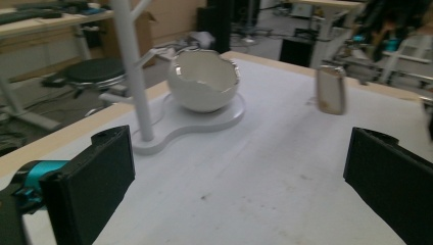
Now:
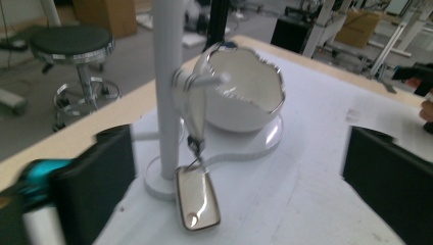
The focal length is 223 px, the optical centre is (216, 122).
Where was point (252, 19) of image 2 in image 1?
[262, 43]
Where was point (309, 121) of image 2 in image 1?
[271, 106]
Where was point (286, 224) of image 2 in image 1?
[230, 168]
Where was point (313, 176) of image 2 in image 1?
[262, 140]
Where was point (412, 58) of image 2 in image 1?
[431, 64]
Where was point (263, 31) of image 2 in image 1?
[272, 51]
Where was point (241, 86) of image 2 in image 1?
[210, 80]
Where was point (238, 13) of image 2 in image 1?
[248, 39]
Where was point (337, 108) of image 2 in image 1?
[300, 96]
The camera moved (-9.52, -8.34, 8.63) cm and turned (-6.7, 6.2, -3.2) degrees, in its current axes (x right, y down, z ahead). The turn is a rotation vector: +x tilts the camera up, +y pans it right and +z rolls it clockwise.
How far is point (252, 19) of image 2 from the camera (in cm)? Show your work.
In image 1: (262, 43)
Lens distortion: small
Corrected for the turn = (262, 43) rotated by (6.7, -6.2, 3.2) degrees = (244, 16)
Shift in x = 244 - 252 = -8 px, too small to triangulate
Depth: about 288.4 cm
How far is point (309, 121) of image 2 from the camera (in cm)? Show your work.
In image 1: (271, 106)
Lens distortion: small
Corrected for the turn = (271, 106) rotated by (6.7, -6.2, 3.2) degrees = (248, 82)
Shift in x = 248 - 309 = -61 px
Pixels from centre = 248 - 216 = 32 px
Depth = (focal length * move right - pixels from centre * move ahead) / shift = (223 * (-9.52) - 32 * 8.63) / (-61) = (-2122.96 - 276.16) / (-61) = -2399.12 / (-61) = 39.3 cm
